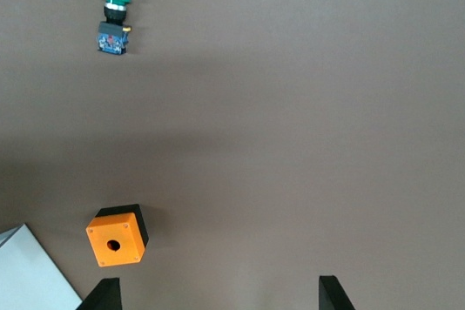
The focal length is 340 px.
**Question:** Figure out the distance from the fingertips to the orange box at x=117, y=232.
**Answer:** 430 mm

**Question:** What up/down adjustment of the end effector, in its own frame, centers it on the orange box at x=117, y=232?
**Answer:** down 102 mm

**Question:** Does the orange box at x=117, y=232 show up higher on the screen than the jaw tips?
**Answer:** yes

